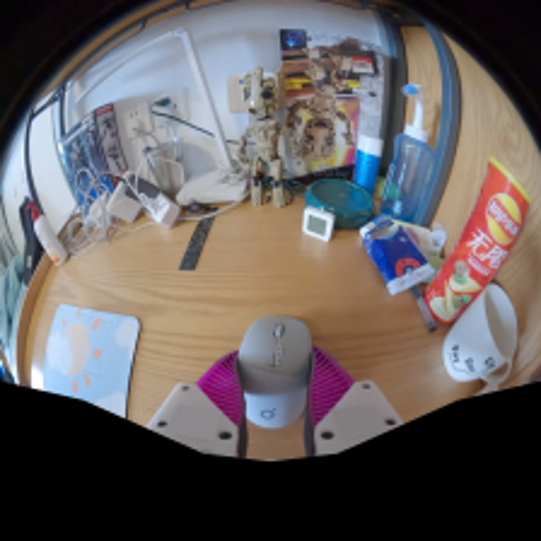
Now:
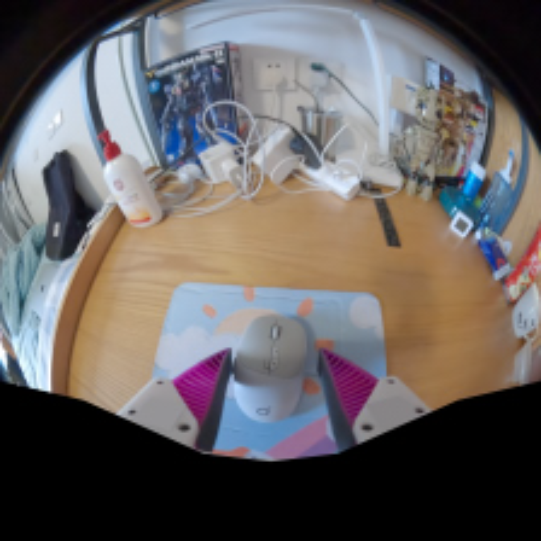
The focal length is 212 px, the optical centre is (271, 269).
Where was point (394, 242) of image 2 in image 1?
[189, 265]
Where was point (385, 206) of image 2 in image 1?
[206, 226]
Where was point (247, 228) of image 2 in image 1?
[96, 264]
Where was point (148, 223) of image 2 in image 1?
[59, 262]
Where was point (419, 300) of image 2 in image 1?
[184, 328]
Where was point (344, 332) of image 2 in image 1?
[109, 346]
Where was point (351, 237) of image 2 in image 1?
[150, 265]
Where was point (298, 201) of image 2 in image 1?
[133, 237]
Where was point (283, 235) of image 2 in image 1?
[109, 268]
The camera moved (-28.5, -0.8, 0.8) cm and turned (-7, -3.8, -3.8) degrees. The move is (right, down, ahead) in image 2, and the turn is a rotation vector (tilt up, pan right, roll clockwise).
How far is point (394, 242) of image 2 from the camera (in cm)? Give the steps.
Match in image 1: (189, 265)
Lens distortion: too large to triangulate
Depth ≈ 28.3 cm
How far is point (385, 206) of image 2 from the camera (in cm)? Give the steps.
Match in image 1: (206, 226)
Lens distortion: too large to triangulate
Depth ≈ 33.0 cm
